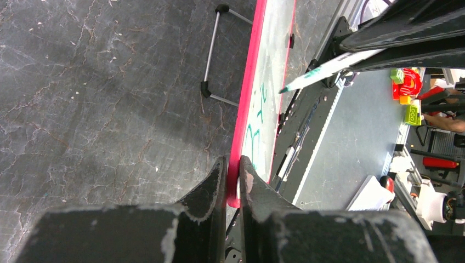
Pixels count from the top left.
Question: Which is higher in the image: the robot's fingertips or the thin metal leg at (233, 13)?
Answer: The thin metal leg at (233, 13).

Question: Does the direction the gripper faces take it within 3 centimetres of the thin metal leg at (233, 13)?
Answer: No.

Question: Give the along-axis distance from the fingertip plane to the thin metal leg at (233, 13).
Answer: Roughly 33.0 centimetres.

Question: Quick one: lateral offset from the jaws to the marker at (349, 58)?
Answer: 8.2 centimetres to the right.

